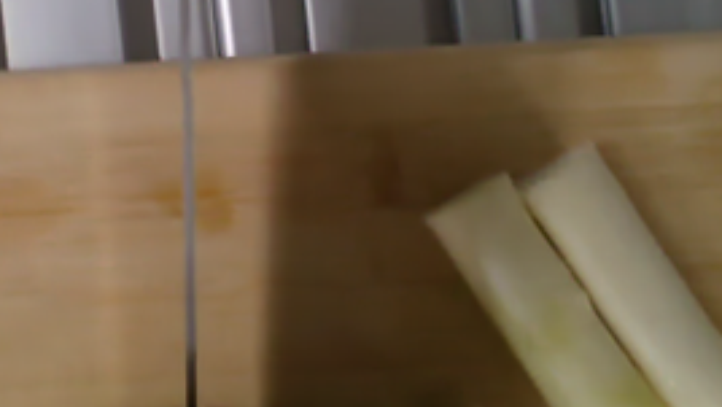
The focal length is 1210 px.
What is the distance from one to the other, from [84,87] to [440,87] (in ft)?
0.292

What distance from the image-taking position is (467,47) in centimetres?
30.9

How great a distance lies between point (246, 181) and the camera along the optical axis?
0.992ft

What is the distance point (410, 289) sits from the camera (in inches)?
12.19

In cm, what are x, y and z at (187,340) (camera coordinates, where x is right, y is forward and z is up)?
(-4.3, 30.2, -3.4)

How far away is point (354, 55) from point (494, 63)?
35 mm

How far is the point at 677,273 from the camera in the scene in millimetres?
311

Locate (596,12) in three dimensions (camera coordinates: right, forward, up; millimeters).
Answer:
(61, 326, 50)

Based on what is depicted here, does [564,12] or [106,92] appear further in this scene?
[564,12]

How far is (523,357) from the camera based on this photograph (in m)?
0.305

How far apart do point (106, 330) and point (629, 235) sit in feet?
0.423

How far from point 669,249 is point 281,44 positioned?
0.360 ft

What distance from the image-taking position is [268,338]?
12.03 inches

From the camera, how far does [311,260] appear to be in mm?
306

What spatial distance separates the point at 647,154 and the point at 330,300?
0.087 m

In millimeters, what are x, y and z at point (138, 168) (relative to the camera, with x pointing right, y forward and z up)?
(-55, 298, 8)

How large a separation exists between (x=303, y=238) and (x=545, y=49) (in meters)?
0.077

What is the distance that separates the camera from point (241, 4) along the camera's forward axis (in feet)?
1.029

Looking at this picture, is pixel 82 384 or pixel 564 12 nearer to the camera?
pixel 82 384

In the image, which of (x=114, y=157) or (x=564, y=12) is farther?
(x=564, y=12)

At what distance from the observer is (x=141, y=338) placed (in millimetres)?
301
